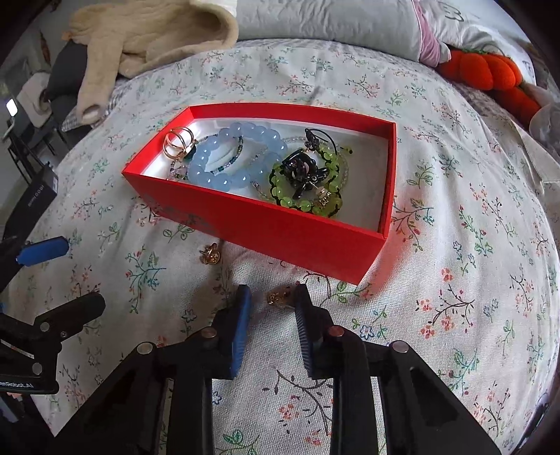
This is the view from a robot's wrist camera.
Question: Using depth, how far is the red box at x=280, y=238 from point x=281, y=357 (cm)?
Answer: 6.5 cm

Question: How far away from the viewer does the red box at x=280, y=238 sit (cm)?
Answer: 10.9 cm

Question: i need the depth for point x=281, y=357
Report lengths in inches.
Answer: 4.1 in

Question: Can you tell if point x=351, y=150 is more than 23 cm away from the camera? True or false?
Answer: False

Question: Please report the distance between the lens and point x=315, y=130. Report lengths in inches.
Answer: 5.2 in

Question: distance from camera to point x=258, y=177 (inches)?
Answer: 4.9 in

